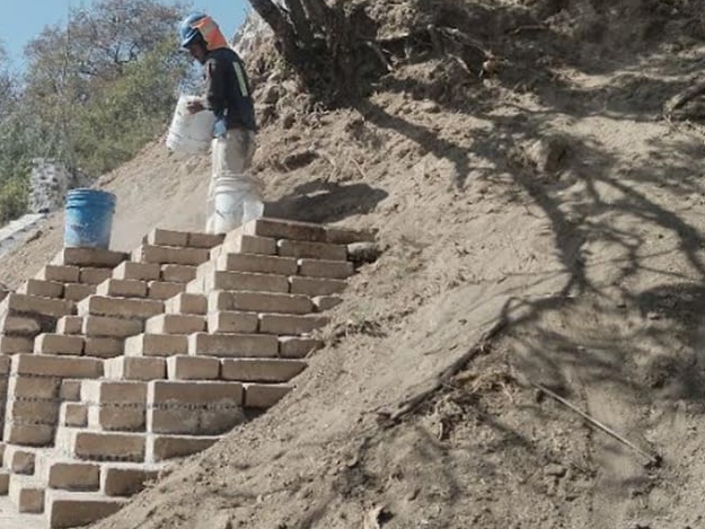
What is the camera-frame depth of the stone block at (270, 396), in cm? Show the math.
Edges: (243, 386), (292, 386)
True span across the line of sight ≈ 22.4 cm
Span in pixels = 292 − 243 = 49 px
Focal length ≈ 1070 px
Distance = focal length × true span / span in pixels = 1070 × 22.4 / 49 = 489.1 cm
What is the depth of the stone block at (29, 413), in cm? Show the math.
Edges: (5, 409), (58, 411)
True span across the line of sight ≈ 26.5 cm
Span in pixels = √((58 − 5)² + (411 − 409)²) = 53 px
Distance = focal length × true span / span in pixels = 1070 × 26.5 / 53 = 535.0 cm
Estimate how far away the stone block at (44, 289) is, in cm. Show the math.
Edges: (19, 289), (62, 294)
True span across the line of sight ≈ 26.1 cm
Span in pixels = √((62 − 19)² + (294 − 289)²) = 43 px
Distance = focal length × true span / span in pixels = 1070 × 26.1 / 43 = 649.5 cm
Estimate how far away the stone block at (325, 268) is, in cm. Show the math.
Edges: (298, 267), (353, 271)
True span across the line of sight ≈ 30.2 cm
Span in pixels = √((353 − 298)² + (271 − 267)²) = 55 px
Distance = focal length × true span / span in pixels = 1070 × 30.2 / 55 = 587.5 cm
